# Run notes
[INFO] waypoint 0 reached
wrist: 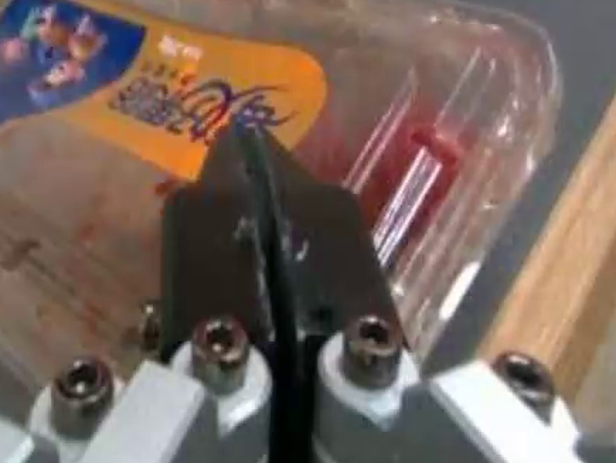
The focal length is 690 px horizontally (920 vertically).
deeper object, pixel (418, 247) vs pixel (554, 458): Pixel (418, 247)
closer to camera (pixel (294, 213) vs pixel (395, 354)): Pixel (395, 354)
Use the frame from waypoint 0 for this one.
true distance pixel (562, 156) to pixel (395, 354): 0.107 m
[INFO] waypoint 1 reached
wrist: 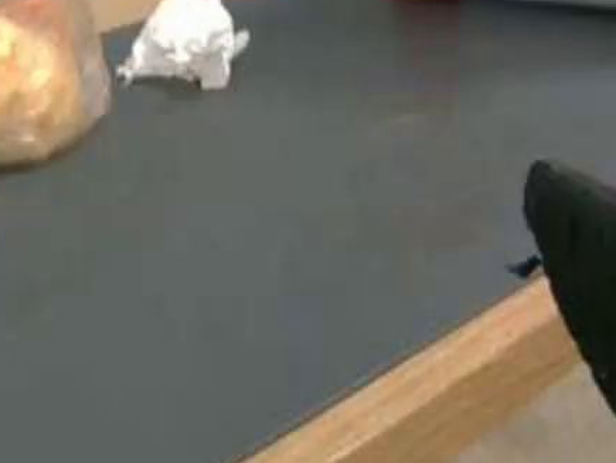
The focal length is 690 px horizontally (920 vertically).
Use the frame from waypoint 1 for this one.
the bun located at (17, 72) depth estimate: 0.329 m
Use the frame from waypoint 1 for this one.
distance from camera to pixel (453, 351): 0.224 m
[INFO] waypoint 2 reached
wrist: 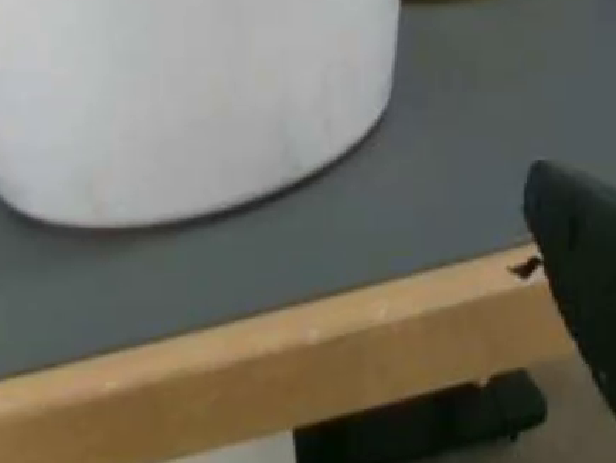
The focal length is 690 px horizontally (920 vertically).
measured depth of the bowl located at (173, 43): 0.214 m
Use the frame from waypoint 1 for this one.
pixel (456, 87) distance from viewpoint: 0.388 m
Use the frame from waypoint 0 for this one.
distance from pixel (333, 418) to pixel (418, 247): 0.068 m
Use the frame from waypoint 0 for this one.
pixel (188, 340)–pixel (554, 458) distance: 0.046 m
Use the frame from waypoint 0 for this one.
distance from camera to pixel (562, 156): 0.185 m
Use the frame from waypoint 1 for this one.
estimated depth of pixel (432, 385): 0.217 m
